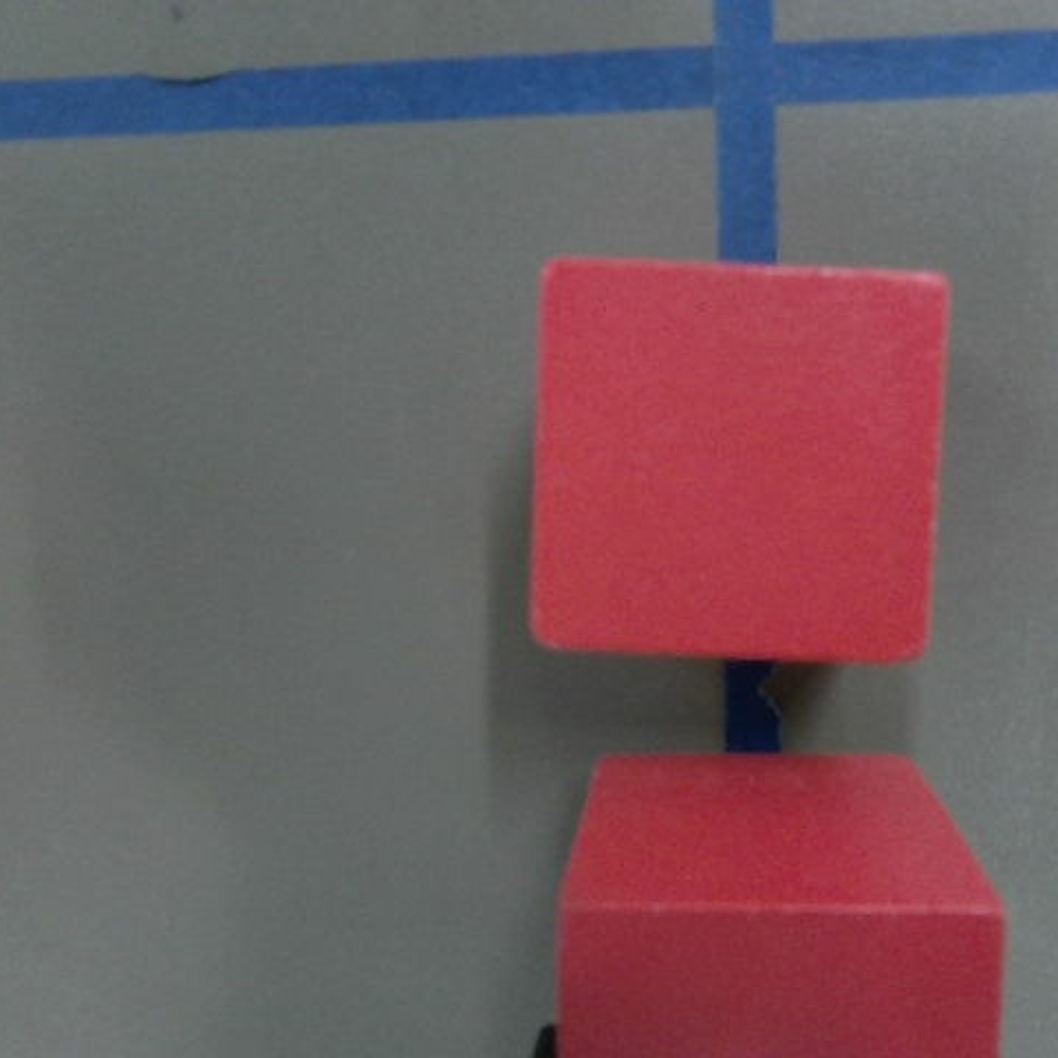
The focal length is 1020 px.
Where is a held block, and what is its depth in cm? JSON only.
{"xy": [783, 915], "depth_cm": 11.6}
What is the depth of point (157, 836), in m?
0.192
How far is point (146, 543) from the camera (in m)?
0.186
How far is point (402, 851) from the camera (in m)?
0.189
